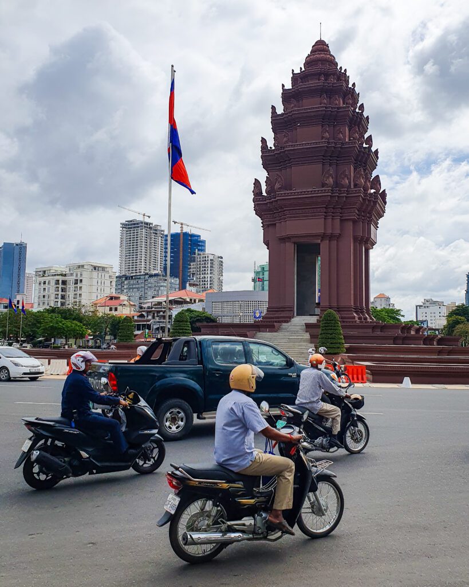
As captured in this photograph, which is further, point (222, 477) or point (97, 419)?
point (97, 419)

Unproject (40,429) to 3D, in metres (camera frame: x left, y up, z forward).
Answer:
(2.41, -1.68, 7.12)

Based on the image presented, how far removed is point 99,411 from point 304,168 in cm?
3166

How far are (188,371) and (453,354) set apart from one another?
24.1m

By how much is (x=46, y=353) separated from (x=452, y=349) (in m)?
23.8

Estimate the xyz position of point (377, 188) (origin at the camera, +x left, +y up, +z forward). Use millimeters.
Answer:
(-10533, 7763, 42406)

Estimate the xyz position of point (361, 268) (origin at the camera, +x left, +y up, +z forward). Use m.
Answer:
(-8.71, 1.71, 39.50)

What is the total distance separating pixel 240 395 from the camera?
16.5 ft

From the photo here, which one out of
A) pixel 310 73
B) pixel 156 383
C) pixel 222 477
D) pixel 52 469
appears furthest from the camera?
pixel 310 73

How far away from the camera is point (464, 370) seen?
23297mm

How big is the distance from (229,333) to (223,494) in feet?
102

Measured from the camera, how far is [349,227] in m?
37.4

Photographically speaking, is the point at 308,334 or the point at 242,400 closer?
the point at 242,400

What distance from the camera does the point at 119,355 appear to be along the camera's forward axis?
33281 millimetres

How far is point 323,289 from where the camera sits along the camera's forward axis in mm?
37312

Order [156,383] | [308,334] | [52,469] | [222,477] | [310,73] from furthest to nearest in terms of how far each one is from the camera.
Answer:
[310,73]
[308,334]
[156,383]
[52,469]
[222,477]

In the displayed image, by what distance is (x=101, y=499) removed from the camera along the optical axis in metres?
6.84

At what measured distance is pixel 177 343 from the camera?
11602 mm

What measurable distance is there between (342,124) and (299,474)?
1450 inches

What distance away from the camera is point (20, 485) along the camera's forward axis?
7.31 meters

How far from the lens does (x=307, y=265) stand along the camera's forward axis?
143 feet

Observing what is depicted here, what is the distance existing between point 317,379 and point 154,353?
483cm

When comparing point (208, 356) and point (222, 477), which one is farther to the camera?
point (208, 356)
